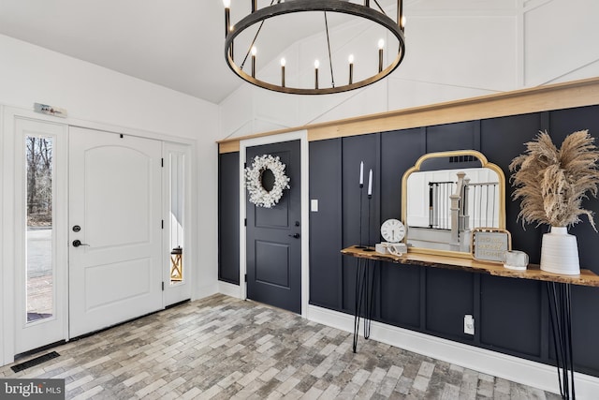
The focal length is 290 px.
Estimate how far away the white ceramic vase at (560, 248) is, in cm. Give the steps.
Edges: (560, 226), (560, 274)
Real size ≈ 32.3 cm
Size in the image = 274 - 226 = 48 px
Depth = focal length · real size / size in the image = 290 · 32.3 / 48 = 195.1 cm
